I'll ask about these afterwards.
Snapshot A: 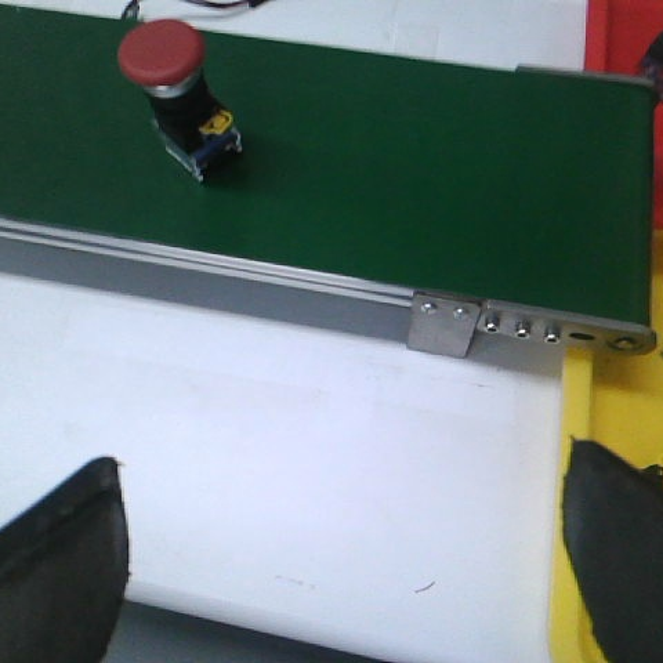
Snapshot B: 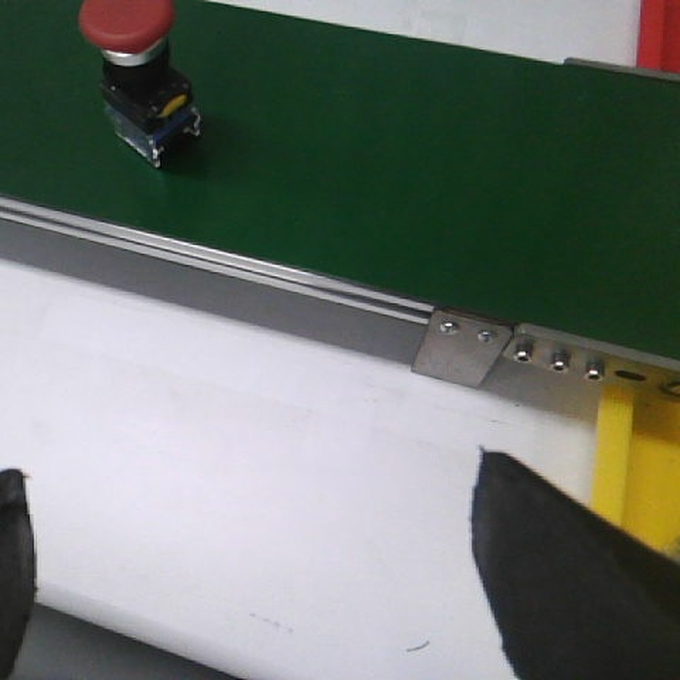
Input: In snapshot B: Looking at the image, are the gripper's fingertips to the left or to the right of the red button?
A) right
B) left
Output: A
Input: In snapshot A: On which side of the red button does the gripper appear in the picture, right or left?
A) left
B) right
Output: B
